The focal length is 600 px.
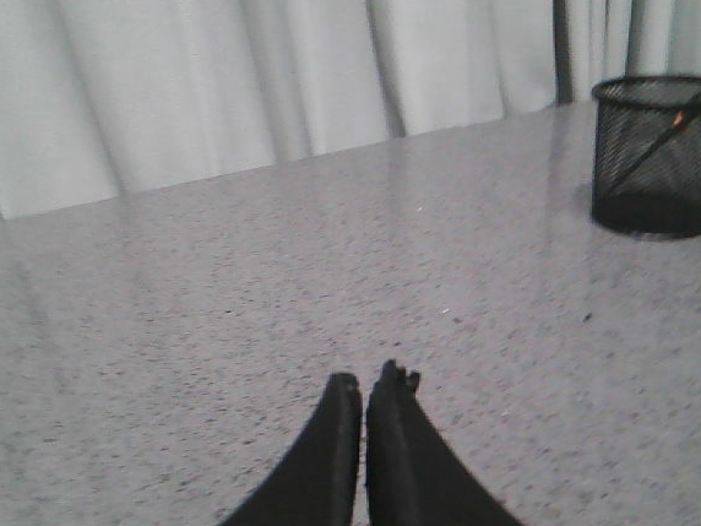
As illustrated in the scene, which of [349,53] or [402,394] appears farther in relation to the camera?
[349,53]

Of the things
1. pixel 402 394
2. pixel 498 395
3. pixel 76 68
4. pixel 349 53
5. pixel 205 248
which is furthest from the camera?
pixel 349 53

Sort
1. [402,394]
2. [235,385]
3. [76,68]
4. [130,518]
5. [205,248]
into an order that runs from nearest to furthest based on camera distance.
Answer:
[402,394] < [130,518] < [235,385] < [205,248] < [76,68]

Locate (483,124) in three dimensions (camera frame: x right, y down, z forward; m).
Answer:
(0.154, -0.160, 0.692)

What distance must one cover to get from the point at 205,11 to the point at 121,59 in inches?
3.69

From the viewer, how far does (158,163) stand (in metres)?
0.609

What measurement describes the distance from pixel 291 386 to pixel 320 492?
0.245 metres

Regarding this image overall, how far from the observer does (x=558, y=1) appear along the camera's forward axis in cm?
71.8

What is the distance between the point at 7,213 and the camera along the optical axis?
558 millimetres

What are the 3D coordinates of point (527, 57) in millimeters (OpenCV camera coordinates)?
(217, -252, 730)

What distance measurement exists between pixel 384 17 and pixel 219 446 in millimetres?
502

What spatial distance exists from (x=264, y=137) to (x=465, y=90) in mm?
234

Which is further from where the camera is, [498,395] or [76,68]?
[76,68]

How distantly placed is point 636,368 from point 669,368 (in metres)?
0.015

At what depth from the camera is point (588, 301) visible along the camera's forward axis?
1.168ft

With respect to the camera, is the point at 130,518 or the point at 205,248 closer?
the point at 130,518

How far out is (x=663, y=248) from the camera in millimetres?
401

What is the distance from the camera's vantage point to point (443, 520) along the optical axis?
0.226 ft

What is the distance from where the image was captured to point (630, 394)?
28.4 centimetres

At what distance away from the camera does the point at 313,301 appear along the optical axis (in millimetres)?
387

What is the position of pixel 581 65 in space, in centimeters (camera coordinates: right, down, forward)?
(28.8, -24.6, 74.3)

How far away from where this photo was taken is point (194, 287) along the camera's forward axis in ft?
1.374

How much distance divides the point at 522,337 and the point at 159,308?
9.01 inches
